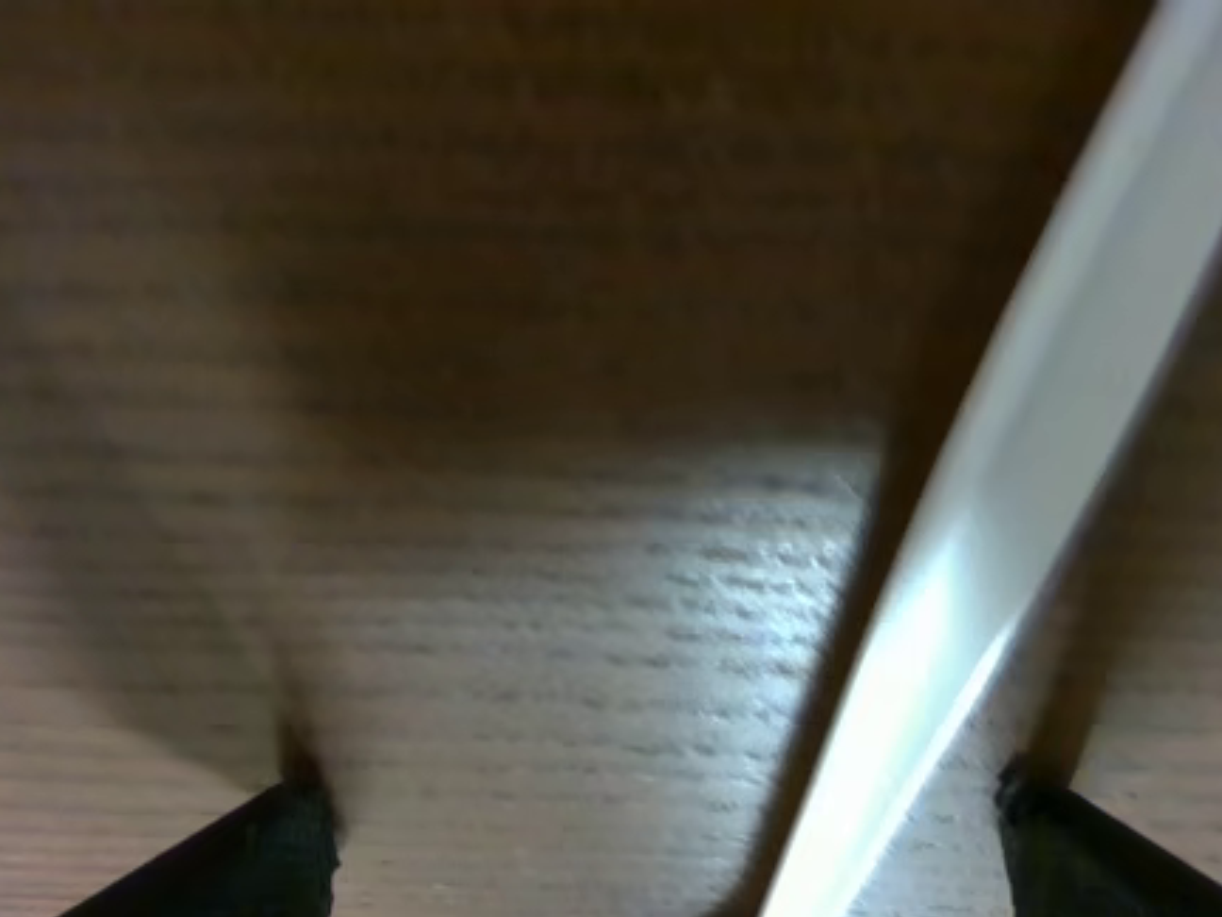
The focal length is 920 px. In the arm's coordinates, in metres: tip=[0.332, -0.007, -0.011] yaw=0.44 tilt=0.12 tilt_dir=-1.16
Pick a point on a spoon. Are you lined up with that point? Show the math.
Spoon: pixel (1147, 210)
Spot straight below the gripper: (650, 826)
Offset right in the picture ≈ 0.032 m
Offset up in the picture ≈ 0.064 m
Picture right, in the arm's axes = (cos(yaw), sin(yaw)) = (cos(0.44), sin(0.44)) = (0.905, 0.426)
Picture up, in the arm's axes = (-sin(yaw), cos(yaw)) = (-0.426, 0.905)
Move = offset right × picture right + offset up × picture up = 0.032 × (0.905, 0.426) + 0.064 × (-0.426, 0.905) = (0.002, 0.072) m
New position = tip + move = (0.332, -0.007) + (0.002, 0.072) = (0.334, 0.065) m
Distance to move = √(0.002² + 0.072²) = 0.072 m
Lined up (within 0.02 m)? 0.072 ≥ 0.02, so no
